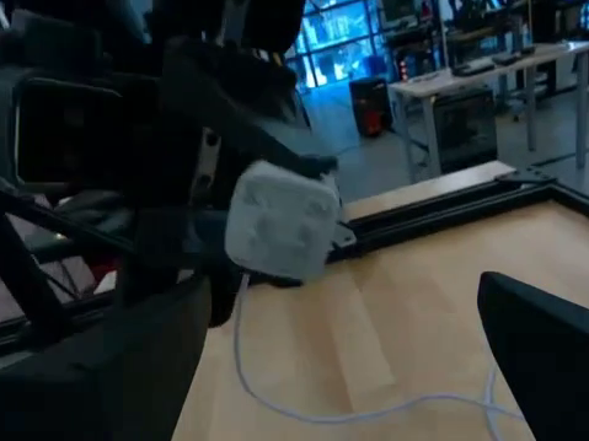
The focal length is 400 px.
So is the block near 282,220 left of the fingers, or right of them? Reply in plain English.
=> For the block near 282,220, it's left.
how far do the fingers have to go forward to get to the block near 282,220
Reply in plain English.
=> The block near 282,220 is 0.019 m ahead.
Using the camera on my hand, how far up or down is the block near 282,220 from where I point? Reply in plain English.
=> 0.013 m up relative to the gripper axis.
